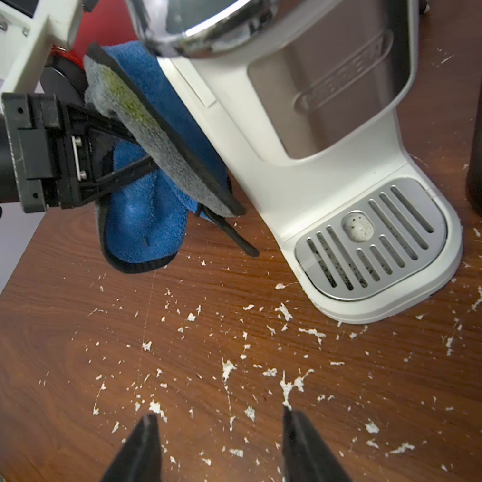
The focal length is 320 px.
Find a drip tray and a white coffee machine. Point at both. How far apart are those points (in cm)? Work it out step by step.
Drip tray: at (384, 237), depth ≈ 23.4 cm
White coffee machine: at (286, 47), depth ≈ 12.0 cm
Offset in the image plane ≈ 11.7 cm
Depth offset = 23.4 − 12.0 = 11.4 cm
Distance = √(offset in the image plane² + depth offset²) = √(11.7² + 11.4²) = 16.3 cm
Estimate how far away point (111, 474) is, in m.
0.069
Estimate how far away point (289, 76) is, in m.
0.130
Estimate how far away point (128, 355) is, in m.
0.359
